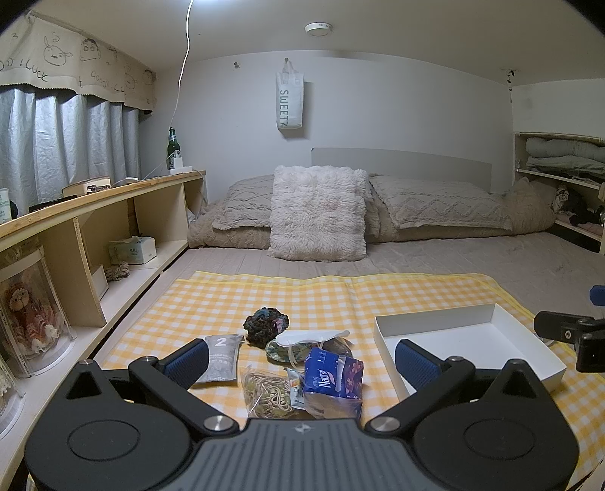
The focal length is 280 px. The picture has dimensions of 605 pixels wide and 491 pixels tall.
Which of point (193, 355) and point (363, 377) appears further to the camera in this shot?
point (363, 377)

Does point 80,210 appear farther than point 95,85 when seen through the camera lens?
No

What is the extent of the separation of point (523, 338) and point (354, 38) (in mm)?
1405

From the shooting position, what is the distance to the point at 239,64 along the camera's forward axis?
114.1 cm

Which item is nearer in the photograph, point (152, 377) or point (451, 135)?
point (152, 377)

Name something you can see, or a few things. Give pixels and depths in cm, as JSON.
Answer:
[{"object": "blue tissue pack", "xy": [332, 377], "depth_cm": 37.0}, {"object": "white face mask", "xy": [312, 335], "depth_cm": 51.0}, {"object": "dark knitted ball", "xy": [264, 326], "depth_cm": 54.2}, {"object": "yellow checked cloth", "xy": [227, 301], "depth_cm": 71.6}, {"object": "empty white box", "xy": [522, 340], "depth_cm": 44.8}, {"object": "fluffy cushion", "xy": [317, 213], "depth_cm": 99.3}]

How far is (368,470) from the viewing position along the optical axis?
0.151ft

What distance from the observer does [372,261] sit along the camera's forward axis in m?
0.987

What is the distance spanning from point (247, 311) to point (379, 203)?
33.52 inches

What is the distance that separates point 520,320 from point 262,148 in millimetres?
1347

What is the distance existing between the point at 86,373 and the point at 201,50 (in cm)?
152.7

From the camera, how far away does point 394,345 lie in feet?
1.743

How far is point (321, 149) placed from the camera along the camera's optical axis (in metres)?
1.366

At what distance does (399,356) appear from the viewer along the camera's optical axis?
0.430 ft

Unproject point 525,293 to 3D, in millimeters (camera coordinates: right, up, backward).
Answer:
(700, -54, -681)

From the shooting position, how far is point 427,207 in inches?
45.45

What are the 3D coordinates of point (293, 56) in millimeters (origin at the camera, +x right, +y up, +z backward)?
(-43, 1141, -1142)

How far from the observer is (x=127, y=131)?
104.3 cm
